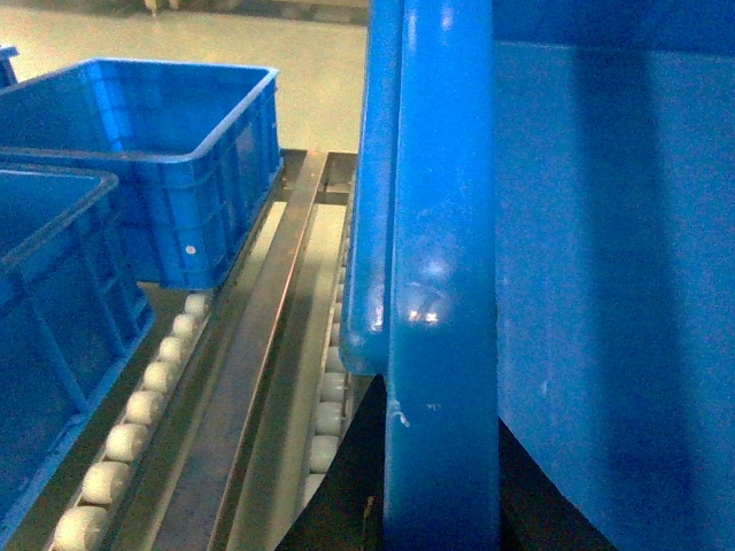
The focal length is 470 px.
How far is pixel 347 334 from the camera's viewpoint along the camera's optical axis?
87 mm

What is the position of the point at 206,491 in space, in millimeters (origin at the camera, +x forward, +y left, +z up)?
(337, 126, -150)

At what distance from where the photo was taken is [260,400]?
414 millimetres

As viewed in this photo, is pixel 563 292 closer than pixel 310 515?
No

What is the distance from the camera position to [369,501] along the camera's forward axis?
6.9 centimetres

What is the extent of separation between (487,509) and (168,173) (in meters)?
0.485

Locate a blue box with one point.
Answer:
(149, 149)

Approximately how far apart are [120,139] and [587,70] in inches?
33.65

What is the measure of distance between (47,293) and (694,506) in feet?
1.393

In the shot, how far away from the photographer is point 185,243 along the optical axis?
51.7 cm

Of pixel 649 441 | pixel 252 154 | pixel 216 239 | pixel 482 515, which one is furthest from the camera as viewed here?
pixel 252 154

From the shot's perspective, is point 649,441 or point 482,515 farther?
point 649,441

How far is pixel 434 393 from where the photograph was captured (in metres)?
0.065

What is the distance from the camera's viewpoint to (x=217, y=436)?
376mm

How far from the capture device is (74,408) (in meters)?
0.391

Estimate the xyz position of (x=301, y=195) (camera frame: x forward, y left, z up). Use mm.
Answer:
(722, 121, 140)

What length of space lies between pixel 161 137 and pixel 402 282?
0.940 meters

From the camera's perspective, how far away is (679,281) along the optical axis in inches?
9.49
